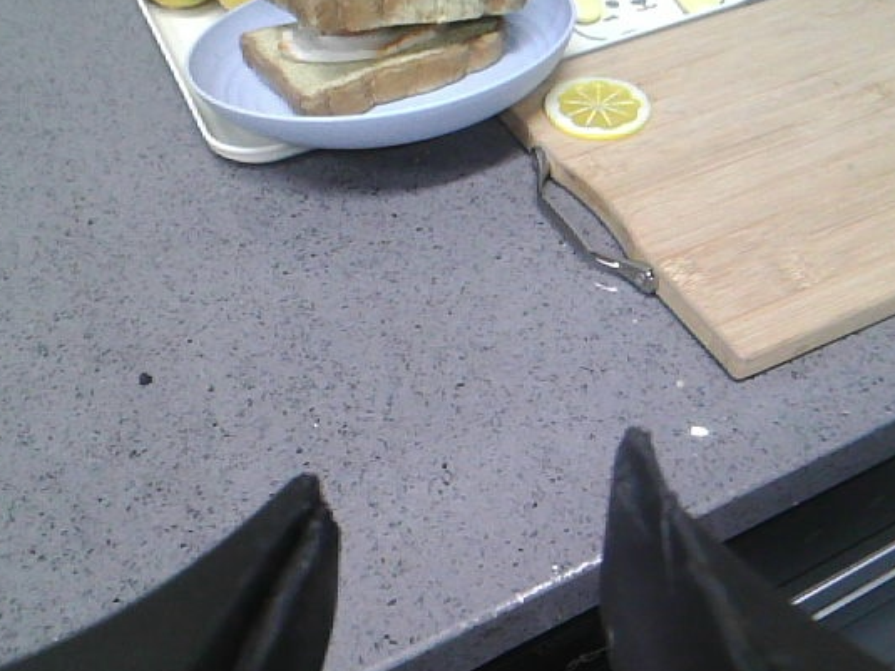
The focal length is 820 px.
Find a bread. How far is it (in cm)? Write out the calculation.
Location: (318, 87)
Endpoints: (257, 72), (491, 62)
Apparent size = √((491 − 257)² + (72 − 62)²) = 234 px
Actual size ≈ 13.5 cm
Distance from the camera = focal length × actual size ÷ apparent size = 820 × 13.5 ÷ 234 = 47.3 cm
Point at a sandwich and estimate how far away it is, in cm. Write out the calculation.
Location: (367, 46)
Endpoints: (243, 51), (502, 51)
Apparent size = 502 − 243 = 259 px
Actual size ≈ 15.3 cm
Distance from the camera = focal length × actual size ÷ apparent size = 820 × 15.3 ÷ 259 = 48.4 cm
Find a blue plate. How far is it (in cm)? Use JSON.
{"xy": [537, 29], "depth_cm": 48.6}
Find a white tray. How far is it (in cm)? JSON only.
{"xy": [240, 144], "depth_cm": 46.3}
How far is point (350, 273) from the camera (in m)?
0.405
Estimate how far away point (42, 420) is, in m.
0.353
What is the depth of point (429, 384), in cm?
35.8
